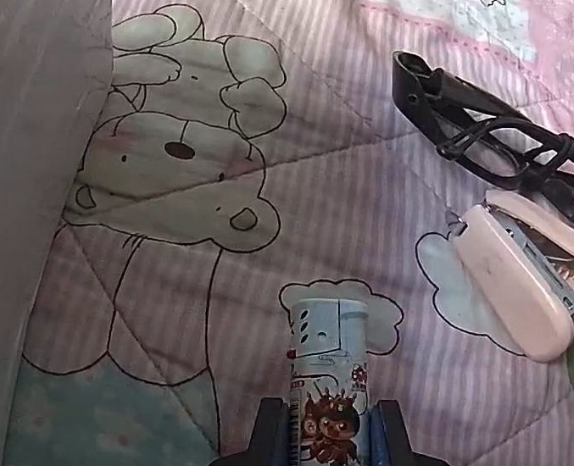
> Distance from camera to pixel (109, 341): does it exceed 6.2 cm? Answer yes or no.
yes
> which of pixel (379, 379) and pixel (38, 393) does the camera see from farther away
pixel (379, 379)
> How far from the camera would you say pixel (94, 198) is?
16.5 cm
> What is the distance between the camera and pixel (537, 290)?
15.5 cm
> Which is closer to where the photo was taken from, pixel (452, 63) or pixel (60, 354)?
pixel (60, 354)
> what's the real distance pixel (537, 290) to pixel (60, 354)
14.9 cm
